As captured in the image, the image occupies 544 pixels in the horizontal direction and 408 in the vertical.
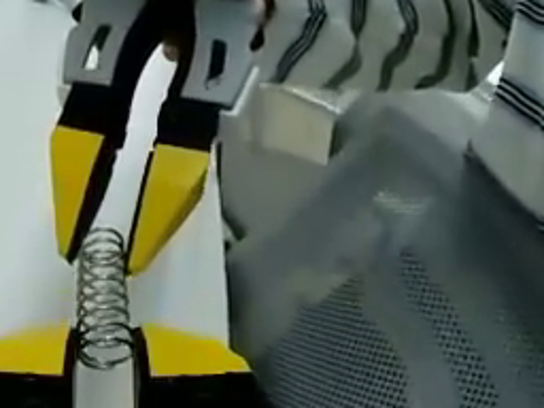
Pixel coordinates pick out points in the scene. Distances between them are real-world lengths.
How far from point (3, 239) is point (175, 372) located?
0.714ft

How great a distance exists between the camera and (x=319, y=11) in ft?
0.872

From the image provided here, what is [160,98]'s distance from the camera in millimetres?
546

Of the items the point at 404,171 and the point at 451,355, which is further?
the point at 404,171

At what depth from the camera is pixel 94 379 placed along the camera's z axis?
8.22 inches

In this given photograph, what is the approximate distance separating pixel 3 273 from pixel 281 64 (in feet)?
0.717

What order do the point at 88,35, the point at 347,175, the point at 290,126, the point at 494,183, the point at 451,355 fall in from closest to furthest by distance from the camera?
1. the point at 88,35
2. the point at 451,355
3. the point at 494,183
4. the point at 347,175
5. the point at 290,126

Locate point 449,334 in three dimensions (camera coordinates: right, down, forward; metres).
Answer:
(0.099, 0.071, 0.221)

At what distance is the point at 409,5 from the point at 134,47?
0.705 ft

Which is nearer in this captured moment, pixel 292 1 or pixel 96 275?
pixel 96 275

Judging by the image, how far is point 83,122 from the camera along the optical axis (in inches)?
6.05

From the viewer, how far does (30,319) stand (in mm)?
214

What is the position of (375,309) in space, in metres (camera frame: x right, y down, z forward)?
(0.064, 0.063, 0.260)

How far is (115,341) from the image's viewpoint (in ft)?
0.372

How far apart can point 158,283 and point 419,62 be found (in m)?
0.250

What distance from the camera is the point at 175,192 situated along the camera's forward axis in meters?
0.151

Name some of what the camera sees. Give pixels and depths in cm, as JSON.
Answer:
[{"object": "spring", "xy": [105, 283], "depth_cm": 13.3}]

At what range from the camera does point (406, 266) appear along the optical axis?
0.262m
